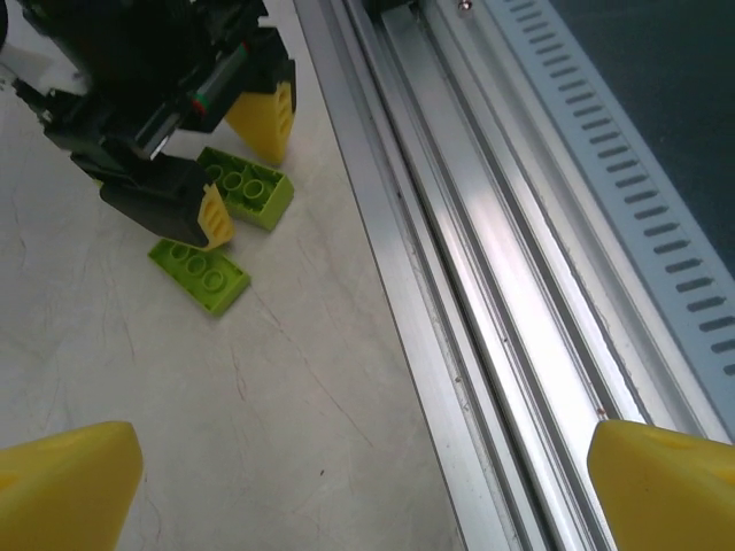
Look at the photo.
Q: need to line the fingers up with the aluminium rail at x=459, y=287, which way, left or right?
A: right
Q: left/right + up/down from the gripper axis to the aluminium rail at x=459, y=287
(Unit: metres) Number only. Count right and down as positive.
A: (0.055, 0.044)
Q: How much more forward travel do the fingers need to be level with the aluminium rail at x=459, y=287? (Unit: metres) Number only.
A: 0.157
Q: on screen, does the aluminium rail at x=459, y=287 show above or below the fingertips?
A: above
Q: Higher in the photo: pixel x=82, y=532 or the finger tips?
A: the finger tips
